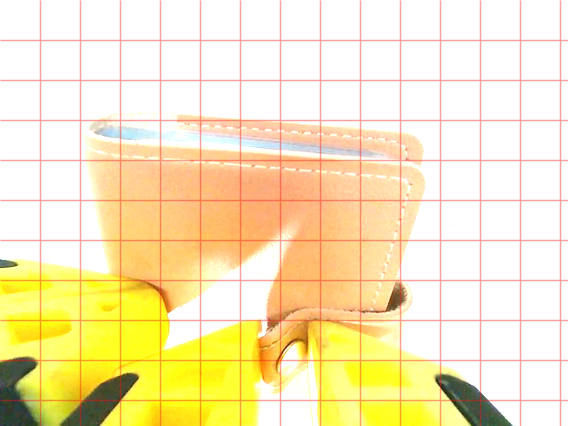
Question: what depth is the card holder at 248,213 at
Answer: around 0.075 m

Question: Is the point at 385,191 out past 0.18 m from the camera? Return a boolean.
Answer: false

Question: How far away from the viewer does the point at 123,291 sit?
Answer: around 0.084 m

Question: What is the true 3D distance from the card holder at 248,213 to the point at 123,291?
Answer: around 0.037 m

